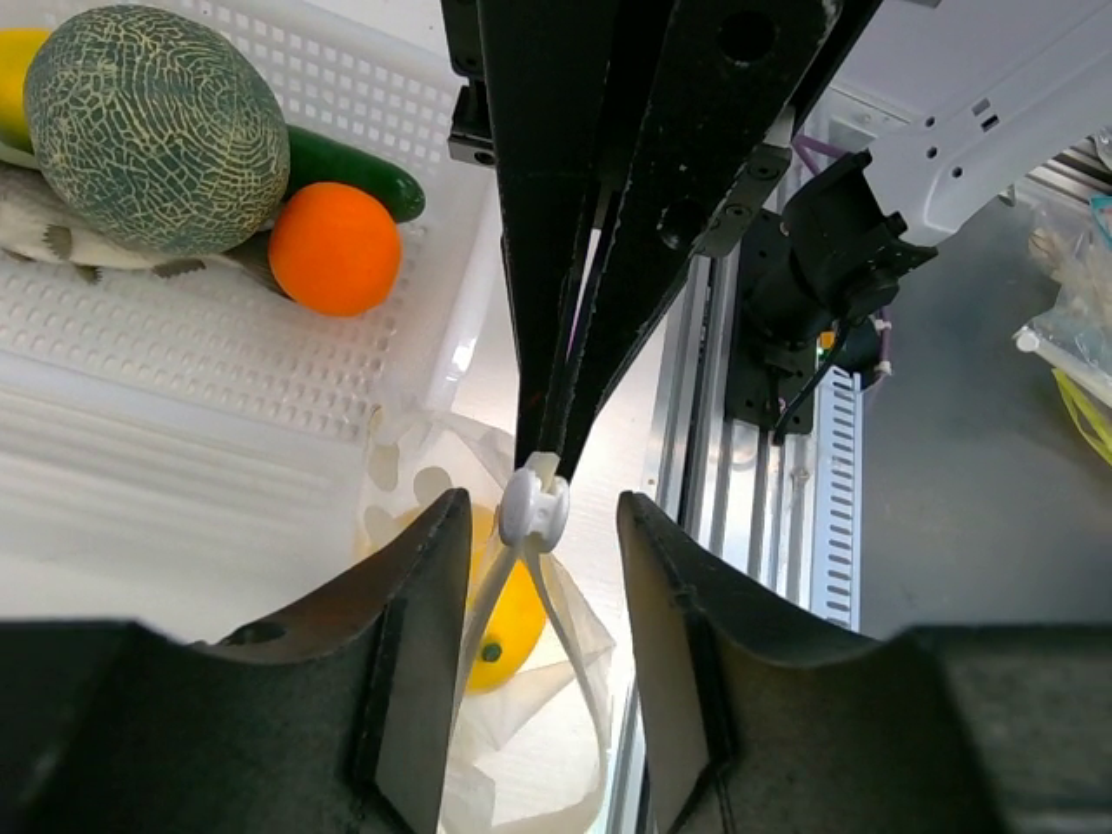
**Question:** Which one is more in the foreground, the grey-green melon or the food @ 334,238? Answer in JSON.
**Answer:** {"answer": "grey-green melon"}

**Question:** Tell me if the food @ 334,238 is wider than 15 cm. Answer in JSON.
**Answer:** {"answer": false}

